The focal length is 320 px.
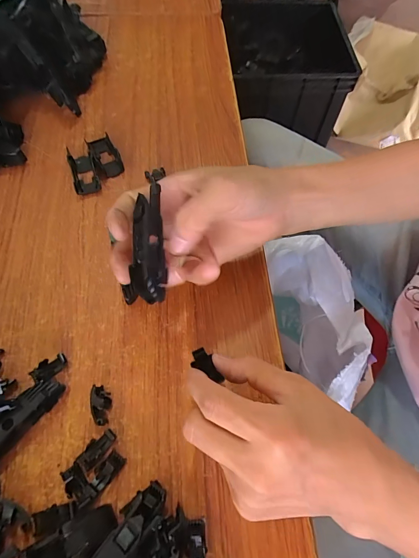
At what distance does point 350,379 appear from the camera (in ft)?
0.95

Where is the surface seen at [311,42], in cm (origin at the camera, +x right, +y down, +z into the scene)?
(35.8, -83.4, 114.1)

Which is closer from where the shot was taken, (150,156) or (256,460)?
(256,460)

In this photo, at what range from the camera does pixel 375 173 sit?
25.7 cm

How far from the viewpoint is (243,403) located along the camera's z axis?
16.7cm

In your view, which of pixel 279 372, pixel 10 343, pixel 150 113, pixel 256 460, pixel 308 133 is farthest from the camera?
pixel 308 133

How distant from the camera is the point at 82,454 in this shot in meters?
0.21

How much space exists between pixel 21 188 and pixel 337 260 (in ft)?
1.06

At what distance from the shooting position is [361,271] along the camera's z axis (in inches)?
15.92

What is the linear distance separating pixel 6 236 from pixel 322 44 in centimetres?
124.7

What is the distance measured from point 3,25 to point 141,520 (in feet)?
1.49

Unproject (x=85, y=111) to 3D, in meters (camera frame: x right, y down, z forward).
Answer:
(-0.140, -0.188, 0.364)

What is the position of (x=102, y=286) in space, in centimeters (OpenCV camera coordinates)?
(-8.9, 0.6, 26.9)

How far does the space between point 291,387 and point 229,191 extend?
0.394 feet

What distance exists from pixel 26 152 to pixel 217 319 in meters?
0.26

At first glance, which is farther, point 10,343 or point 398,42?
point 398,42

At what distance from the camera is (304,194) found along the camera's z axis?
0.774 feet

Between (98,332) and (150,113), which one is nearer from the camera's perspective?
(98,332)

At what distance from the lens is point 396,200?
0.27 meters

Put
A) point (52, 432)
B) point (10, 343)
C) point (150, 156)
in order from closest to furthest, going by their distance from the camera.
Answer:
point (52, 432) → point (10, 343) → point (150, 156)

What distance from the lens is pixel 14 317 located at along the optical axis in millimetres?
255

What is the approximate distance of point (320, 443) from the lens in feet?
0.51

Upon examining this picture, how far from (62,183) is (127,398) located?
0.722 feet
